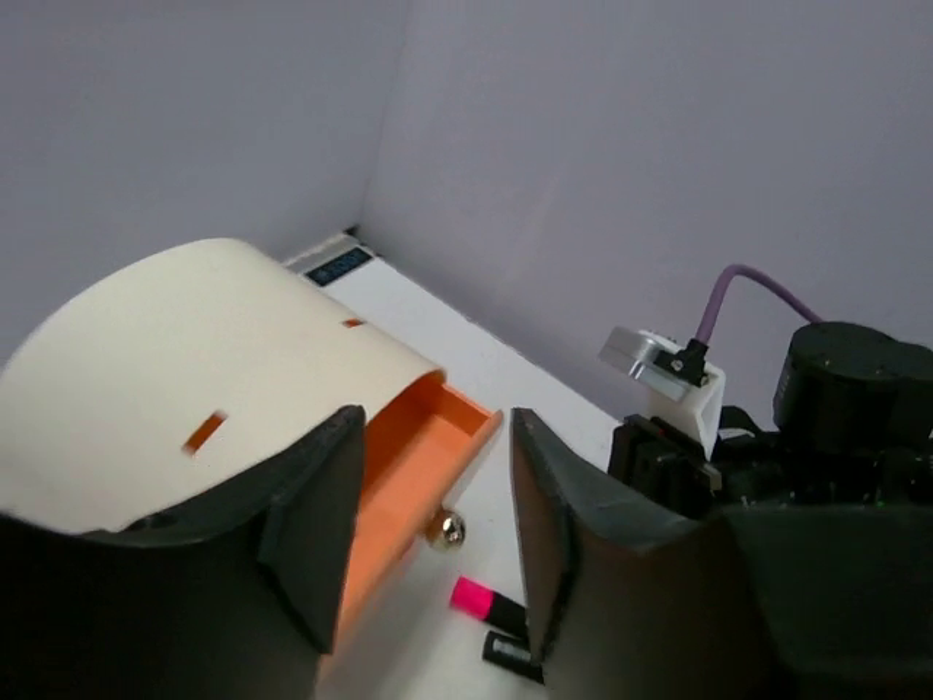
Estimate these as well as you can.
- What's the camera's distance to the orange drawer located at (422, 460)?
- 0.374 metres.
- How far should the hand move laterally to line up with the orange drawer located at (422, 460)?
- Left: 0.017 metres.
